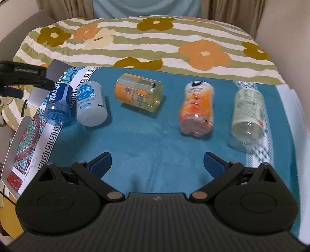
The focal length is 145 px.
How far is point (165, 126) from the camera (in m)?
0.28
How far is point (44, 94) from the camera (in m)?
0.52
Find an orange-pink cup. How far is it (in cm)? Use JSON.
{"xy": [197, 110], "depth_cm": 21.9}
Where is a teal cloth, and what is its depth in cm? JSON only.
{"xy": [143, 135], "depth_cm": 26.7}
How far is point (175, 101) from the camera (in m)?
0.30
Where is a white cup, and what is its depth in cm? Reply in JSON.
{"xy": [91, 106], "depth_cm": 23.8}
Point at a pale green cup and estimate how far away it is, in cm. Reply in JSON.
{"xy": [248, 110], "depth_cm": 21.3}
